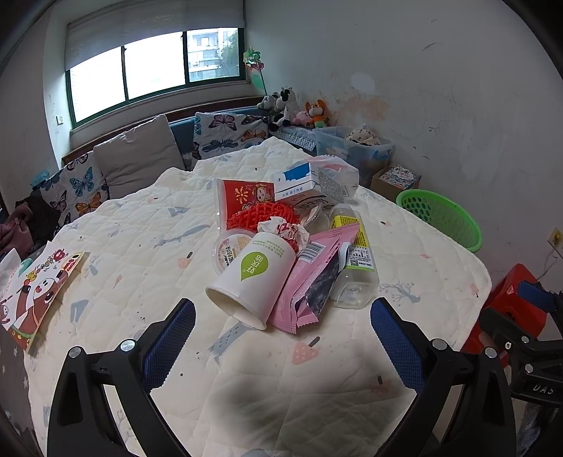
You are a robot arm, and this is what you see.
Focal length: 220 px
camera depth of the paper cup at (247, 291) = 6.9 in.
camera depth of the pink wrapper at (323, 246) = 9.4 in.
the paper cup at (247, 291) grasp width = 2.1 in.
